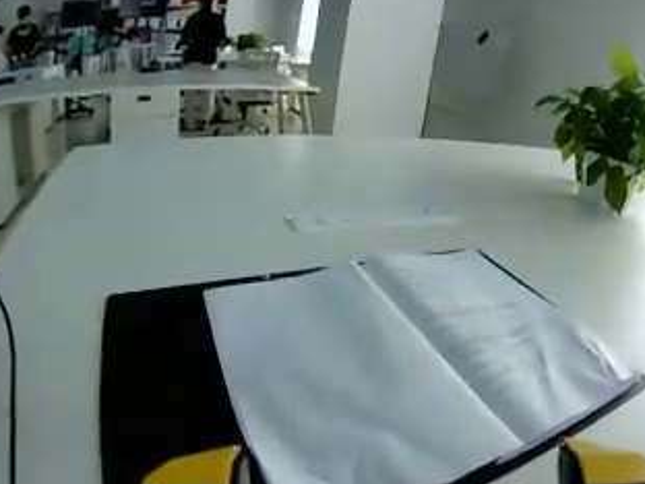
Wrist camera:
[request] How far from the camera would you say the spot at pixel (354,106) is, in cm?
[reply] 294.9 centimeters from the camera.
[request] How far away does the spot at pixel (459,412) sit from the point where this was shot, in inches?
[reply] I'd estimate 12.3 inches.
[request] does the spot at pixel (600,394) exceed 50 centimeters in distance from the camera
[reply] No
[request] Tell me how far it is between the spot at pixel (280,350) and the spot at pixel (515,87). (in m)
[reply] The distance is about 3.303 meters.
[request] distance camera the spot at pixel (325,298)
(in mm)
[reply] 455 millimeters from the camera.
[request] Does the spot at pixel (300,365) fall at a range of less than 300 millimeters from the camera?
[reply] No
